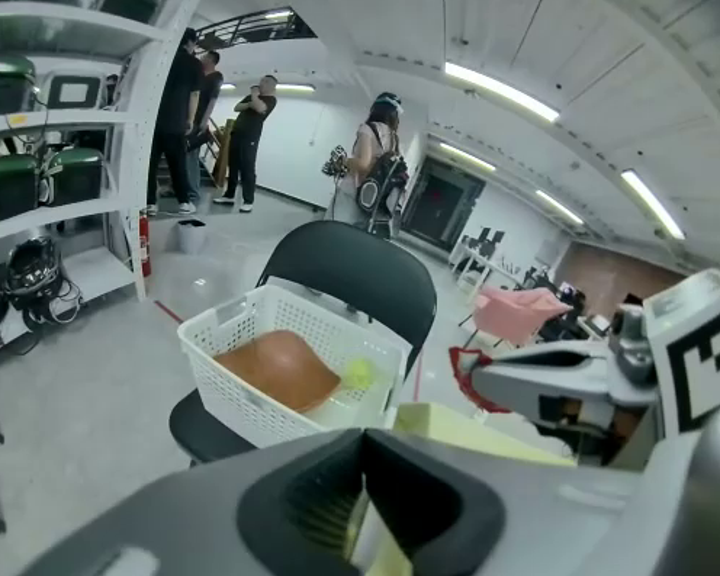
Comparing how far the spot at 246,273 and the spot at 307,212 are from the camera, the nearer is the spot at 246,273.
In terms of distance to the camera, between the spot at 225,274 and the spot at 285,135 the larger belongs to the spot at 285,135.
From the lens, the spot at 510,404 is about 0.12 metres away.
Straight-line distance, the spot at 182,289 to the spot at 439,401: 1.85 metres.
